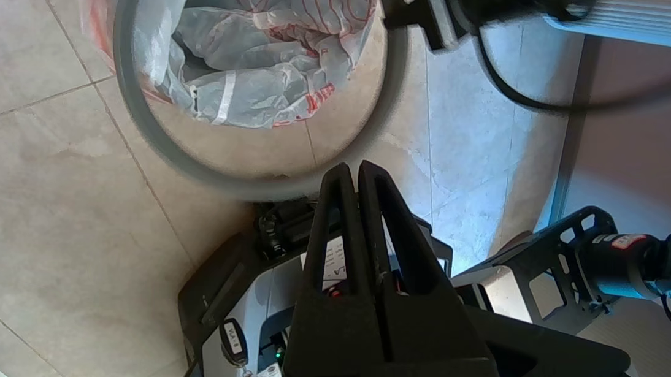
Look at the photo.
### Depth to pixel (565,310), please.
22.9 in.

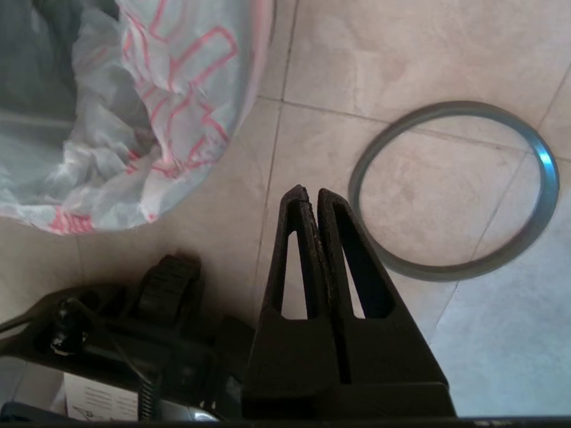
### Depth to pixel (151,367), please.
16.0 in.

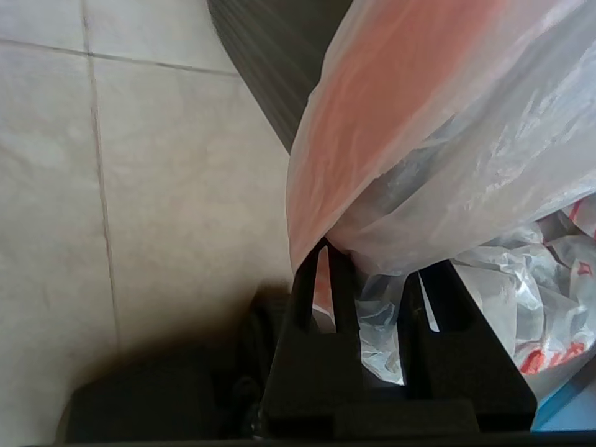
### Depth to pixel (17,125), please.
13.8 in.

